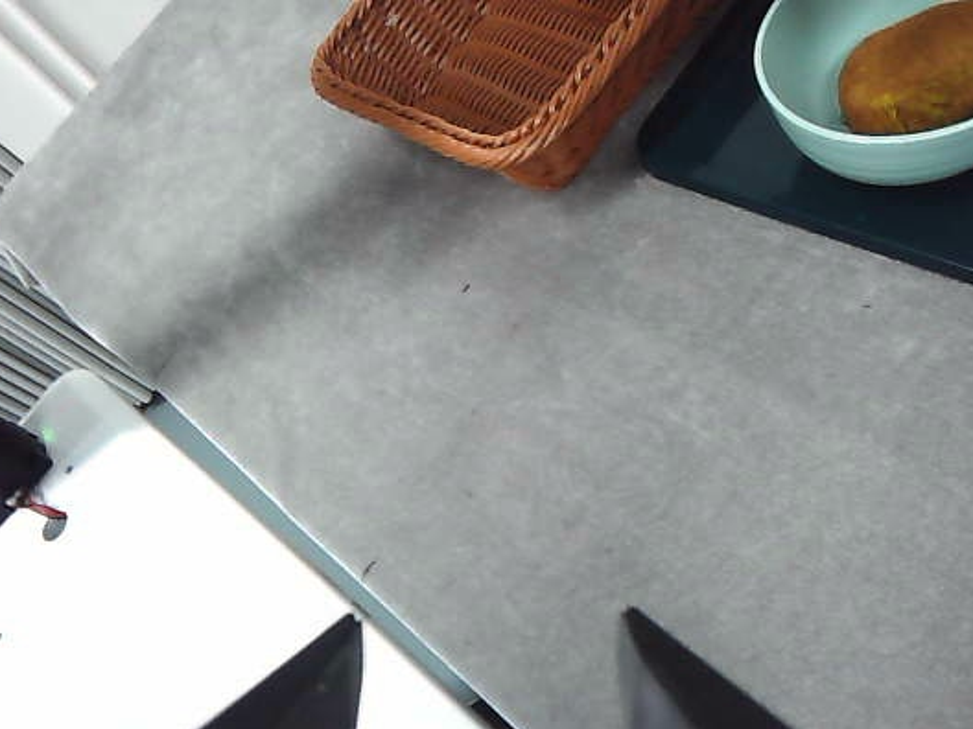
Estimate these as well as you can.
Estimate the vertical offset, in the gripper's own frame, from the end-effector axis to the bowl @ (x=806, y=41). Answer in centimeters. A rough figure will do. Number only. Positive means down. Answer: -10
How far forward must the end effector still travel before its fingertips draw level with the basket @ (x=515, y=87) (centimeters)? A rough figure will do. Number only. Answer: 42
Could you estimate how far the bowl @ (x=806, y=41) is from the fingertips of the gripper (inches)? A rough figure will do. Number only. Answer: 13
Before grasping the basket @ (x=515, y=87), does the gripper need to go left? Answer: No
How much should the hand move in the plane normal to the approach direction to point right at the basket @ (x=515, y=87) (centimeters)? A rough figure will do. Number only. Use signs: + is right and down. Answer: [2, -9]
